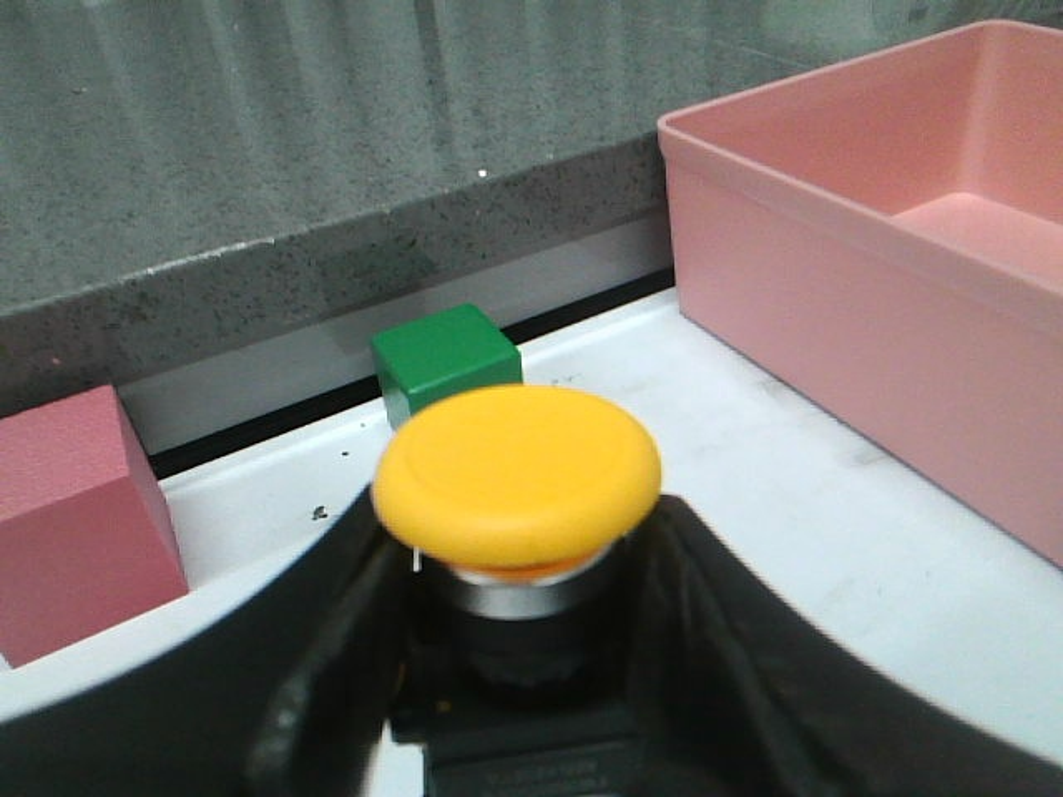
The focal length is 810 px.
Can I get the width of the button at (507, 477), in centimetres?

3.6 centimetres or so.

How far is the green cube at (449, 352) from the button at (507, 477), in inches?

Just about 9.0 inches.

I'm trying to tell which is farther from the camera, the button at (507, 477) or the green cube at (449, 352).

The green cube is deeper.

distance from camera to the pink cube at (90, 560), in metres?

Somewhere near 0.271 metres.

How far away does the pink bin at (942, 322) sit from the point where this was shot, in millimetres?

Around 270 millimetres.

